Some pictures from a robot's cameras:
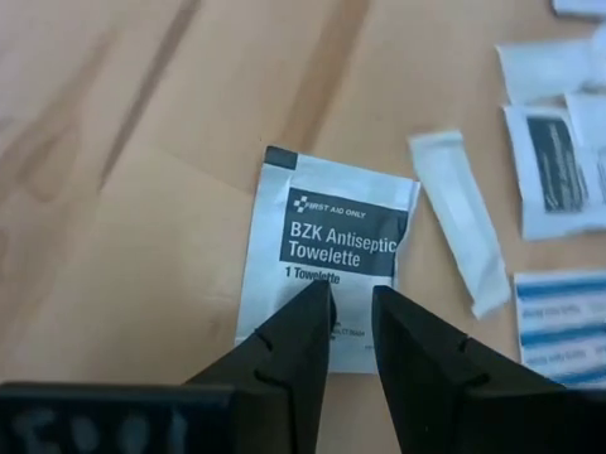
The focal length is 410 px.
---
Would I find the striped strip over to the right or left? Right
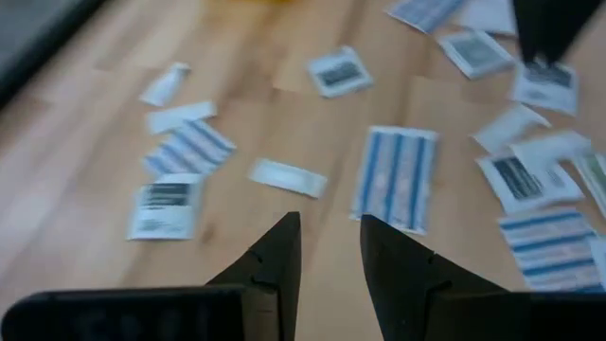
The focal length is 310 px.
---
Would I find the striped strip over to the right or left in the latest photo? Right
